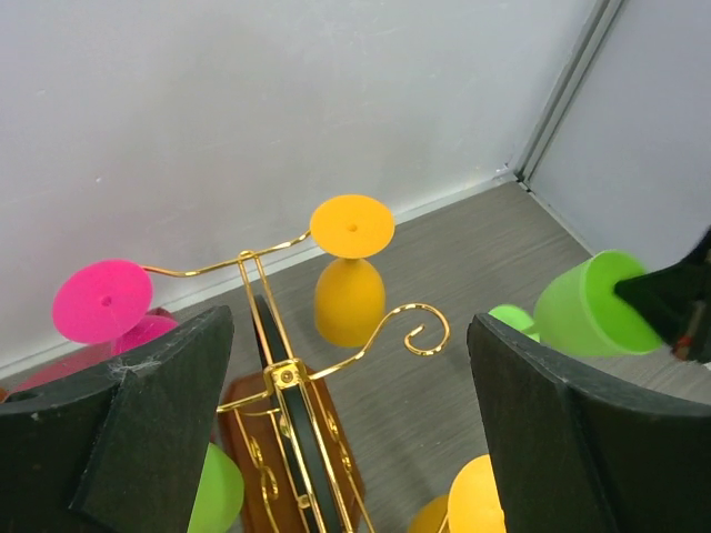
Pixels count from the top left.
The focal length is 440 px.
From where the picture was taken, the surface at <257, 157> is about 529 millimeters away.
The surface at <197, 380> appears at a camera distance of 116 millimeters.
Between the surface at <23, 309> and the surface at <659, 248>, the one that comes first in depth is the surface at <23, 309>.
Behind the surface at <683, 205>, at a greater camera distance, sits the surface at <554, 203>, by 208 millimeters.
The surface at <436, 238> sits 737 millimeters from the camera.
